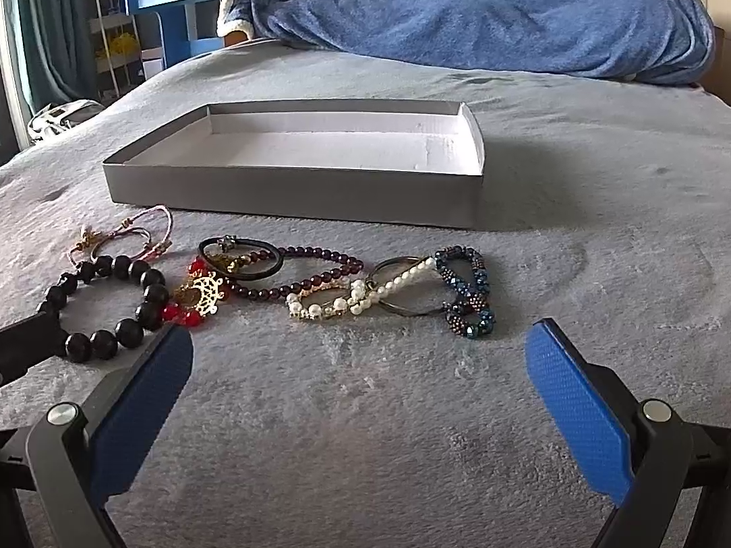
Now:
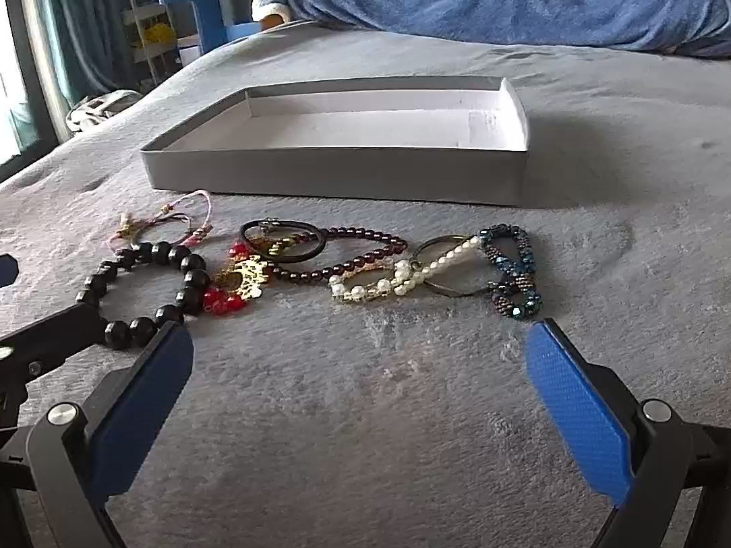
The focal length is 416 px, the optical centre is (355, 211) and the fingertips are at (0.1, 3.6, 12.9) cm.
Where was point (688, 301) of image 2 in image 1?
[641, 320]
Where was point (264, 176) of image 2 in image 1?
[222, 193]
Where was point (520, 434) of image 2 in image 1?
[475, 447]
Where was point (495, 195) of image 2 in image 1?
[450, 218]
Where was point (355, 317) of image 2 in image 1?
[311, 334]
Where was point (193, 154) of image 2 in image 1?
[153, 169]
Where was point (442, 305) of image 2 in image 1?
[397, 324]
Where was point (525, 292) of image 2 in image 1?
[478, 312]
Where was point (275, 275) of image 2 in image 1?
[233, 292]
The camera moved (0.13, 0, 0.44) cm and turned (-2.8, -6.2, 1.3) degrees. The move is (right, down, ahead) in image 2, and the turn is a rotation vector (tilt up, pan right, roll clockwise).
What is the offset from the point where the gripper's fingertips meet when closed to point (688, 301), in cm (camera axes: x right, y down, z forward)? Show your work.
Match in image 1: (641, 320)
Lens distortion: too large to triangulate
Depth by eye ≈ 15.2 cm
Right of the camera ≈ 16.4 cm
Down from the camera ≈ 4.4 cm
Offset = (right, down, depth) - fingertips = (16.4, 4.4, 15.2) - (0.1, 3.6, 12.9) = (16.3, 0.8, 2.3) cm
Would the fingertips close on that exact spot? no
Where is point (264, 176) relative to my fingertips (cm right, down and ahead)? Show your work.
Match in image 1: (222, 193)
Lens distortion: small
Without the rotation = (222, 193) rotated by (2.8, 6.2, -1.3) degrees = (269, 176)
Shift in x = 269 - 264 = 5 px, too small to triangulate
Depth by eye ≈ 28.0 cm
Right of the camera ≈ -6.3 cm
Down from the camera ≈ -2.4 cm
Offset = (right, down, depth) - fingertips = (-6.3, -2.4, 28.0) - (0.1, 3.6, 12.9) = (-6.4, -6.0, 15.1) cm
Would the fingertips close on that exact spot? no
